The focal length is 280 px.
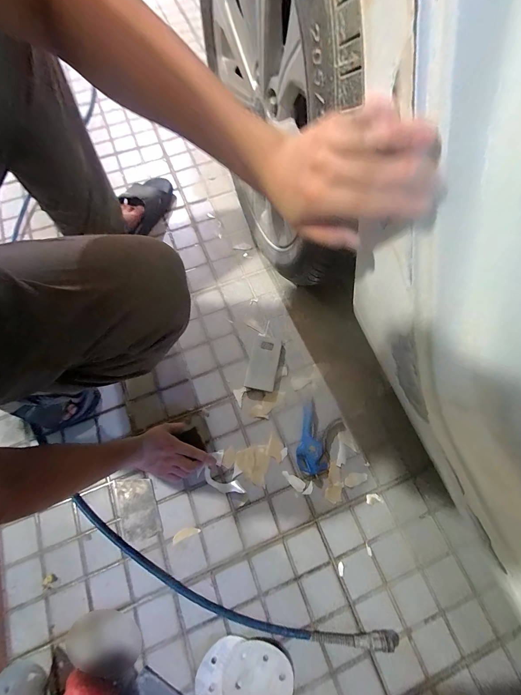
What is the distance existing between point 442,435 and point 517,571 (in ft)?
0.510

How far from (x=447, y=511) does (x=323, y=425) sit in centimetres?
28.3

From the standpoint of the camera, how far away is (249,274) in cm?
75.1

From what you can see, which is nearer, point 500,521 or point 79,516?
point 500,521

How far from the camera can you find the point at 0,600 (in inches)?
19.75

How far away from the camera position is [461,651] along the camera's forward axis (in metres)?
0.444

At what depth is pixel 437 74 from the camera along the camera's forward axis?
0.177 m

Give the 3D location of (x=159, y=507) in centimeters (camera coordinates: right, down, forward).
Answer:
(-20.4, 32.7, 54.6)

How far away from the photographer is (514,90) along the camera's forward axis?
171 mm

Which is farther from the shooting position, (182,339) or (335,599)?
(182,339)

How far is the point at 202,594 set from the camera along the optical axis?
0.483 meters

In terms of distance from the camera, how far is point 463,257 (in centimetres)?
22.1

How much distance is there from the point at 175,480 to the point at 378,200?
574 mm

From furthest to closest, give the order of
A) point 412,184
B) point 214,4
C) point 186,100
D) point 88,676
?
point 214,4
point 88,676
point 186,100
point 412,184

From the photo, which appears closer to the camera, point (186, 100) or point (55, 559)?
point (186, 100)

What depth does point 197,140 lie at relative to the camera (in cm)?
31.3

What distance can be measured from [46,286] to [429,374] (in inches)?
15.86

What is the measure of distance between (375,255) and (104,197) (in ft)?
2.004

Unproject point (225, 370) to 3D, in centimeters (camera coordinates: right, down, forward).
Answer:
(-8.2, 5.8, 66.0)

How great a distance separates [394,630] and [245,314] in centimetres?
69.3

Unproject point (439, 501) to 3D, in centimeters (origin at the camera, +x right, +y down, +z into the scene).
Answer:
(35.7, 30.6, 52.2)

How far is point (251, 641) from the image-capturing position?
45.1cm

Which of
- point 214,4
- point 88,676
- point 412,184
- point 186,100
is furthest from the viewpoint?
point 214,4
